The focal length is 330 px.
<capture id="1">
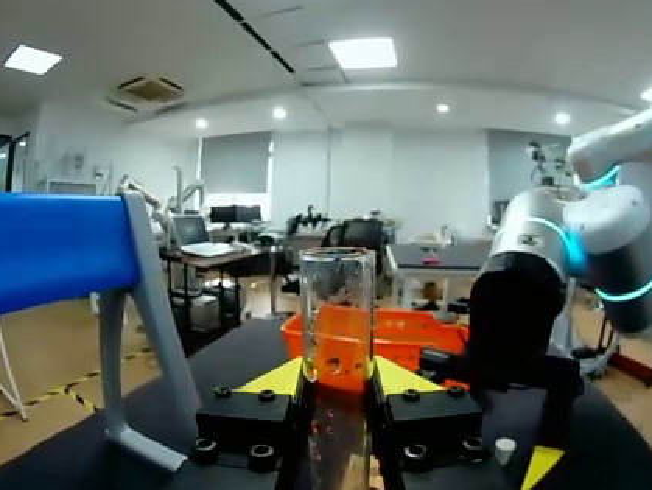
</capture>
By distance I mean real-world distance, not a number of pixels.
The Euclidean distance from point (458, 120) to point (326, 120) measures 207 centimeters.
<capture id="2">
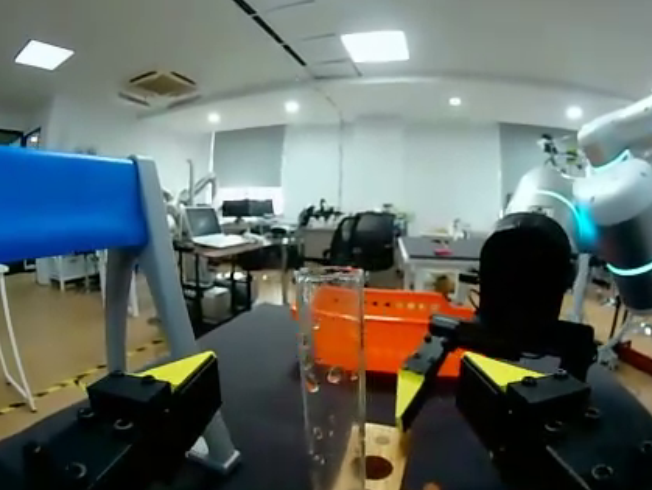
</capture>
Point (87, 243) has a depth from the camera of 17 centimeters.
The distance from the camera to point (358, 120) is 518 centimeters.
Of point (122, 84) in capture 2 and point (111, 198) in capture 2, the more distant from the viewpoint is point (122, 84) in capture 2.
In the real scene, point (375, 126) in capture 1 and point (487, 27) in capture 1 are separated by 304 centimeters, point to point.
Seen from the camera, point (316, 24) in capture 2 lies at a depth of 243 centimeters.
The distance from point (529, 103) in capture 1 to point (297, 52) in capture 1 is 291 centimeters.
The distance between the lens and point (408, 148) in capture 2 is 502 centimeters.
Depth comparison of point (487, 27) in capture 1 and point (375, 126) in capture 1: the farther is point (375, 126) in capture 1.
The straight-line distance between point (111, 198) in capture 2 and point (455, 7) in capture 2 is 279 centimeters.
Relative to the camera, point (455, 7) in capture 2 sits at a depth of 195 centimeters.
